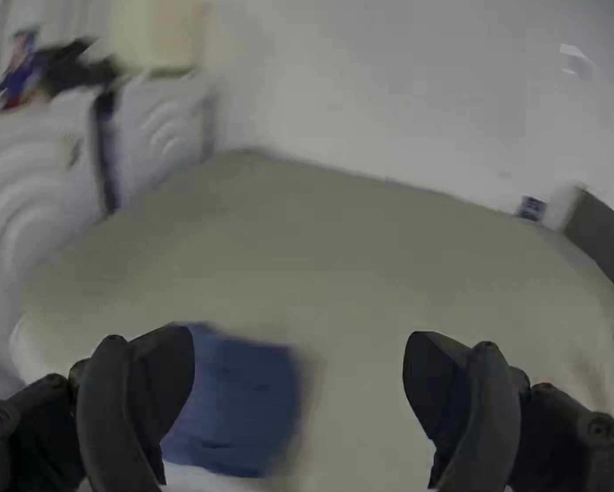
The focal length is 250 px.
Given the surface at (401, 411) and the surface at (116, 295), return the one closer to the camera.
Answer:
The surface at (401, 411).
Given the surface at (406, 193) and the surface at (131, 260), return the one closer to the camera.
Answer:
The surface at (131, 260).
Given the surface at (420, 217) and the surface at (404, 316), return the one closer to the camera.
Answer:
The surface at (404, 316).
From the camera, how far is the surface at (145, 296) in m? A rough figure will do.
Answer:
0.40 metres.
